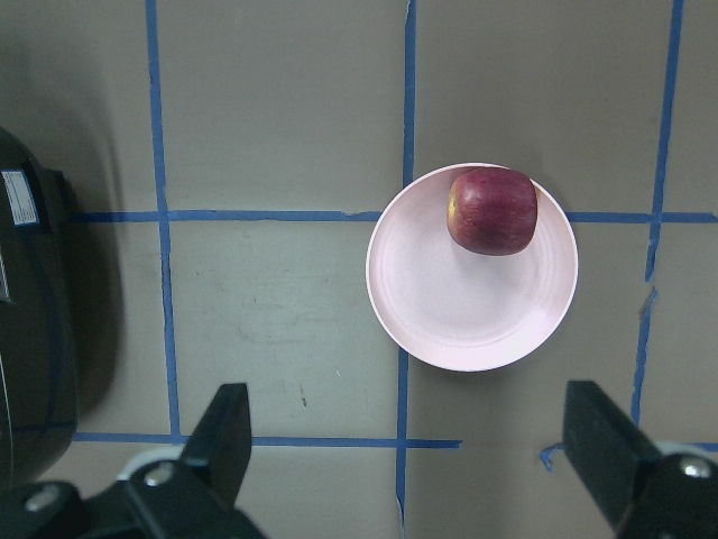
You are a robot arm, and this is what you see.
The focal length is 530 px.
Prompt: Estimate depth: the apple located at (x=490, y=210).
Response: about 16.9 inches

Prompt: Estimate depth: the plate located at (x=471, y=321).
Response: about 20.6 inches

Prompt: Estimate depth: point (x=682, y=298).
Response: about 20.5 inches

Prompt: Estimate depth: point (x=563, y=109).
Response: about 19.3 inches

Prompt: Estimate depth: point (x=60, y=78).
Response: about 19.6 inches

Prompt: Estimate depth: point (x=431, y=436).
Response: about 21.7 inches

